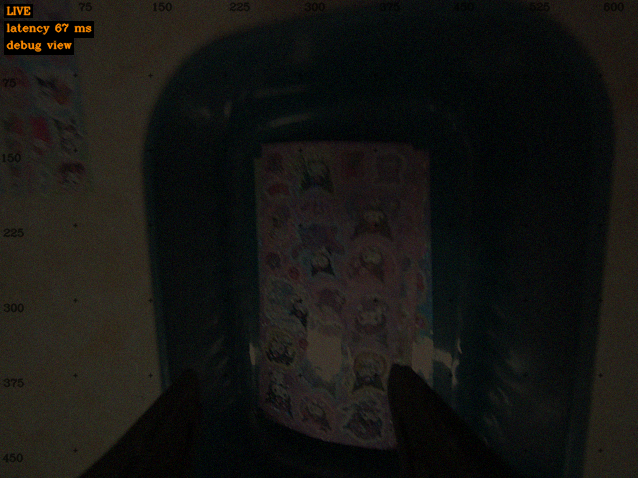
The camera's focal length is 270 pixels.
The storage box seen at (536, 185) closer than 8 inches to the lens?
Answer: Yes.
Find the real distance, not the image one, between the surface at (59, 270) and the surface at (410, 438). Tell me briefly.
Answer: Roughly 10.9 inches.
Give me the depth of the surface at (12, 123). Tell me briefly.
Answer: About 7.5 inches.
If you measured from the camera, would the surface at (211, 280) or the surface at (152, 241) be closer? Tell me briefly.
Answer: Looks like the surface at (152, 241).
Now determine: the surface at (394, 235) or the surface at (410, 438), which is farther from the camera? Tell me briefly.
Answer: Farther: the surface at (394, 235)
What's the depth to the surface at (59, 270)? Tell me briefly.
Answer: Roughly 8.2 inches from the viewpoint.
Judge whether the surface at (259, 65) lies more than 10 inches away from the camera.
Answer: No.
